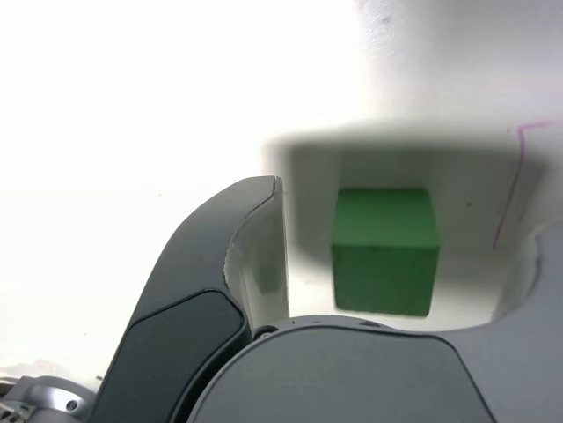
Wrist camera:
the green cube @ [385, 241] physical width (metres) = 0.04
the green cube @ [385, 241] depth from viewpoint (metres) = 0.13
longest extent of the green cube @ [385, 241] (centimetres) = 5
